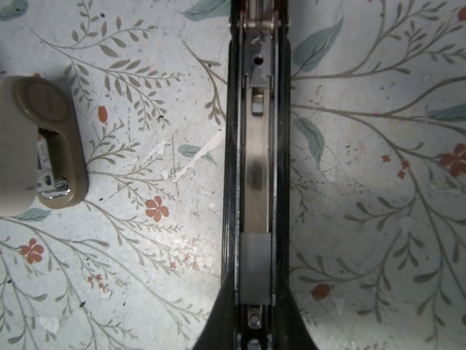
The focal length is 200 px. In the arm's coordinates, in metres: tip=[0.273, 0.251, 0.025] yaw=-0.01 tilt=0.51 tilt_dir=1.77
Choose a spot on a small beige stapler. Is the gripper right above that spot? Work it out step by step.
Small beige stapler: pixel (32, 145)
Going straight down, the gripper lands at: (256, 267)
Offset right in the image ~ -0.110 m
Offset up in the image ~ 0.063 m
Image right, in the arm's axes = (cos(yaw), sin(yaw)) = (cos(-0.01), sin(-0.01)) = (1.000, -0.010)
Image up, in the arm's axes = (-sin(yaw), cos(yaw)) = (0.010, 1.000)
Move = offset right * image right + offset up * image up = -0.110 * (1.000, -0.010) + 0.063 * (0.010, 1.000) = (-0.109, 0.064) m
New position = tip + move = (0.273, 0.251) + (-0.109, 0.064) = (0.164, 0.315) m
Distance to move = sqrt((-0.109)**2 + 0.064**2) = 0.126 m
Lined up (within 0.02 m)? 0.126 >= 0.02, so no
